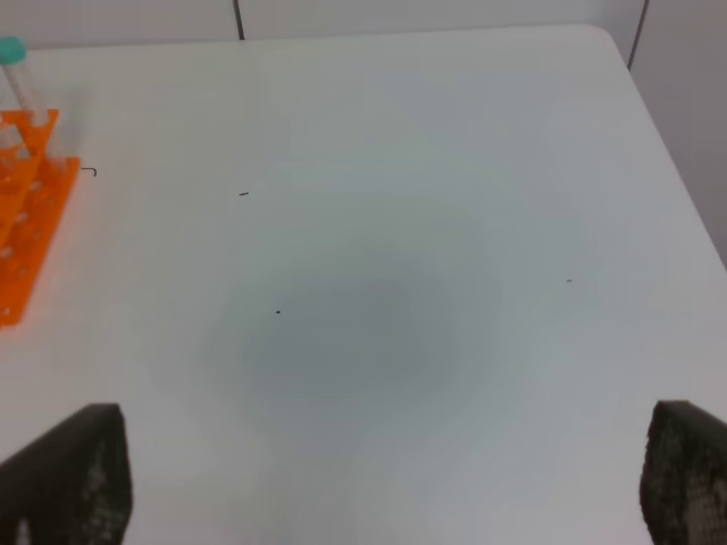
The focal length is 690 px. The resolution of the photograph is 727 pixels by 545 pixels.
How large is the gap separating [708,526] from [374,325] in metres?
0.31

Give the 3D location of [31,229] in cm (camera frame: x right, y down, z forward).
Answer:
(-21.2, -2.8, 44.3)

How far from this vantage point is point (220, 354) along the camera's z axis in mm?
396

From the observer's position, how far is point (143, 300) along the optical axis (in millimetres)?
423

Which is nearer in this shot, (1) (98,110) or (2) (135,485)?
(2) (135,485)

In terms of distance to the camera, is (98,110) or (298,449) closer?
(298,449)

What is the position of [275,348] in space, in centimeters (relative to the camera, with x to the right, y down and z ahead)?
(-5.2, 4.3, 39.8)

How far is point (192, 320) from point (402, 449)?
148 mm

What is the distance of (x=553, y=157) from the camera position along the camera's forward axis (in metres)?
0.51

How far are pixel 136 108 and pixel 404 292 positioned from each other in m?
0.28

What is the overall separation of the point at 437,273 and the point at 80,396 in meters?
0.22

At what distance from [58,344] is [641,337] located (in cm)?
33.5

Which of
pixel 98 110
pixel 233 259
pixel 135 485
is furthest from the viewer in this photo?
pixel 98 110

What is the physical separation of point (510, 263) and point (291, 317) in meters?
0.14

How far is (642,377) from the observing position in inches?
15.02

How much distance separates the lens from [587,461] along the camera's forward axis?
34.9 cm

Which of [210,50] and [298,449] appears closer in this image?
[298,449]

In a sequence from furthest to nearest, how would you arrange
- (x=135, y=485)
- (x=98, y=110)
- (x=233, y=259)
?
1. (x=98, y=110)
2. (x=233, y=259)
3. (x=135, y=485)

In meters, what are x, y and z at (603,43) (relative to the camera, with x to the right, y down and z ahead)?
(0.205, -0.200, 0.605)

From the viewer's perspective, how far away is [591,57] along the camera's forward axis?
1.937 ft

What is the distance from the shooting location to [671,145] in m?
0.71

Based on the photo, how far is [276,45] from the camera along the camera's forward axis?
0.61m

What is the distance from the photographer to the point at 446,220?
0.47 meters
